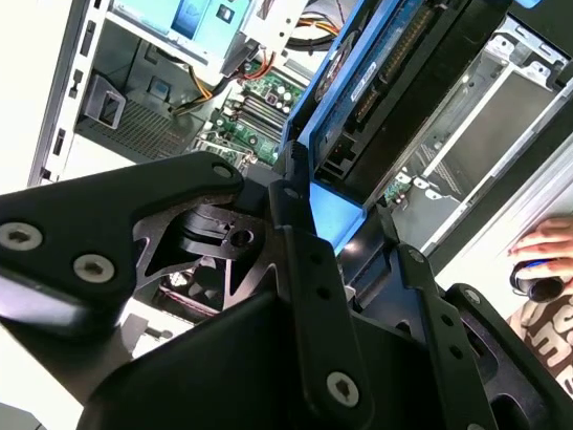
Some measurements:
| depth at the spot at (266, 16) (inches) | 11.5 |
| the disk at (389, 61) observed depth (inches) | 5.1 |
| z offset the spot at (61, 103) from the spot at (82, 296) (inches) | 10.5 |
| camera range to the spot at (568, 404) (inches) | 3.6 |
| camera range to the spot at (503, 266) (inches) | 22.6 |
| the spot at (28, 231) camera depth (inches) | 2.7 |
